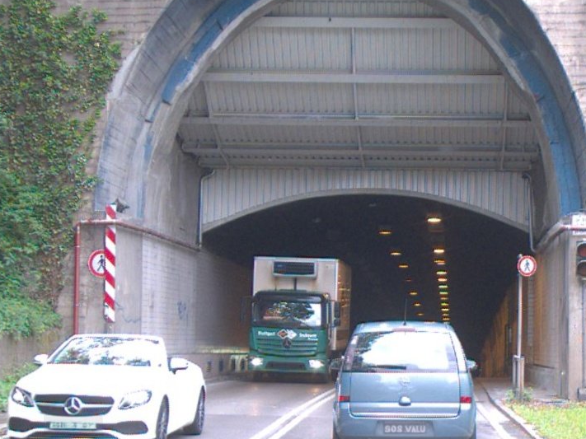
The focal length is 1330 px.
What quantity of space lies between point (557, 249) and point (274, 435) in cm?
1488

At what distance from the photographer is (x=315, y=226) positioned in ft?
149

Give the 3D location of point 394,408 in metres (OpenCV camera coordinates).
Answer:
(1.10, 1.97, 14.39)

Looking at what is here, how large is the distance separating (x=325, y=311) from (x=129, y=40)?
12275mm

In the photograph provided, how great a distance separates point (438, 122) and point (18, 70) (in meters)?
10.9

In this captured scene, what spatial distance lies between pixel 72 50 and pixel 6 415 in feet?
38.4

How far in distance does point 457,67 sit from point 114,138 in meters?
9.05

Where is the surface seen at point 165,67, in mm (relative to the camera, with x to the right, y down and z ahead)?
(-3029, -3448, 32273)

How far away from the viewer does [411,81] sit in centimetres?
3420

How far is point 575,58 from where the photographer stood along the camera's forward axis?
28604 mm

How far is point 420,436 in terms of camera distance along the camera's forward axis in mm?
14419

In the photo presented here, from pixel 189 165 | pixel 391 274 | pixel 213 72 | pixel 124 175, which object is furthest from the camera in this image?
pixel 391 274

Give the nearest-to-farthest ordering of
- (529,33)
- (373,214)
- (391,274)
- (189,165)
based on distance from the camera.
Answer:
(529,33)
(189,165)
(373,214)
(391,274)

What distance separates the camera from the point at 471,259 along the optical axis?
184 ft

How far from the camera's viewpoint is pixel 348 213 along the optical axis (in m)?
45.2

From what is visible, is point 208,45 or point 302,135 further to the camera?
point 302,135

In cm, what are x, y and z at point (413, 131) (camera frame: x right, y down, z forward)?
(325, -226, 3595)

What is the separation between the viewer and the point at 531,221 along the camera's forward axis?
37.9 m

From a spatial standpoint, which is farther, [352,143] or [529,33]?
[352,143]

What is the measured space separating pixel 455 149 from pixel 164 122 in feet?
27.4

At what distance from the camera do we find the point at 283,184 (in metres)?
39.0

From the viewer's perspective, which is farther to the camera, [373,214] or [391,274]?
[391,274]

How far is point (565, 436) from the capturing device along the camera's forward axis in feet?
58.1
